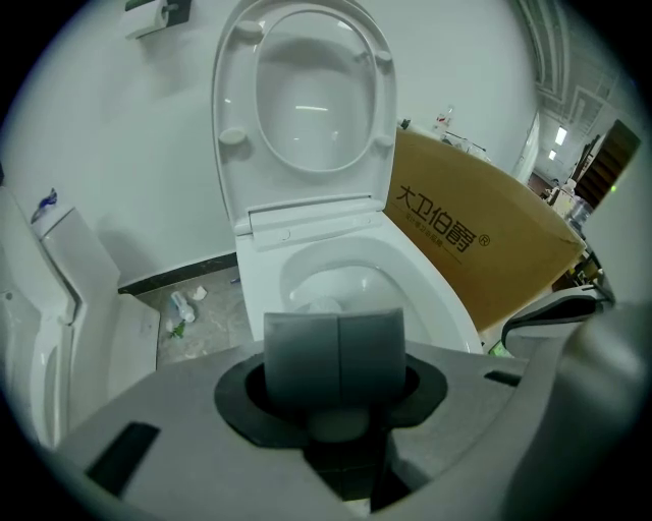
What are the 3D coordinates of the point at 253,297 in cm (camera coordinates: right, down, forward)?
(-11.1, 5.8, 21.3)

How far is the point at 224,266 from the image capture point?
0.729m

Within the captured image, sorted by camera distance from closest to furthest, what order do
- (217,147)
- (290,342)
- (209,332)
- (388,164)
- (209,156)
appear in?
(290,342) < (217,147) < (388,164) < (209,156) < (209,332)

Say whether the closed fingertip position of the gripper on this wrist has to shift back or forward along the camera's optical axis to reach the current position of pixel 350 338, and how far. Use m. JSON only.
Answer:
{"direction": "back", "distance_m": 0.046}

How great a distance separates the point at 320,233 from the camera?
0.313 metres

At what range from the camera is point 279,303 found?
21.4cm

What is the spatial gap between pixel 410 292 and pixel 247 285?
323 millimetres

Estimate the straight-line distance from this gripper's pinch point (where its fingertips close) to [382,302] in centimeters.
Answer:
32.4

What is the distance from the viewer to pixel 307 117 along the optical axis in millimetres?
246

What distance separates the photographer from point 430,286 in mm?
261

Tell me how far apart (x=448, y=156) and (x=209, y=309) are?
109.8cm

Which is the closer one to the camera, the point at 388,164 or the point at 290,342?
the point at 290,342

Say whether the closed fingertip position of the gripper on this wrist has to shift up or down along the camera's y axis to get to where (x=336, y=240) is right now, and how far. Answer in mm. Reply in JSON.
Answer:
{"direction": "up", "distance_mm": 94}

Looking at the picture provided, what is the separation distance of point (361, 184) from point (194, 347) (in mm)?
849

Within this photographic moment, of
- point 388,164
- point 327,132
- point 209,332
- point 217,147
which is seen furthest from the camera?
point 209,332

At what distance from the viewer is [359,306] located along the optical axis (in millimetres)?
443

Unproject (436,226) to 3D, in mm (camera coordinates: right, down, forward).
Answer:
(382, -115, 470)

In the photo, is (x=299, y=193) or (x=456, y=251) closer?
(x=299, y=193)

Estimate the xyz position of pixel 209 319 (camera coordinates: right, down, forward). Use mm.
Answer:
(-524, 267, 559)

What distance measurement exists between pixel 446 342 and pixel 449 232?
37.6cm

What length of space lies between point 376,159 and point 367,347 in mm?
389

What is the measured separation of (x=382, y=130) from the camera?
0.892 feet

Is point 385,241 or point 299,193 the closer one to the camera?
point 299,193

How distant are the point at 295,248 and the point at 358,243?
14.7 centimetres

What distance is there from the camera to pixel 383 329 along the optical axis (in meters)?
0.066

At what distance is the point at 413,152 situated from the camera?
0.460m

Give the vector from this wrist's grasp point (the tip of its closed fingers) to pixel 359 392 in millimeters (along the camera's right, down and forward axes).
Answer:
(6, 7, -54)
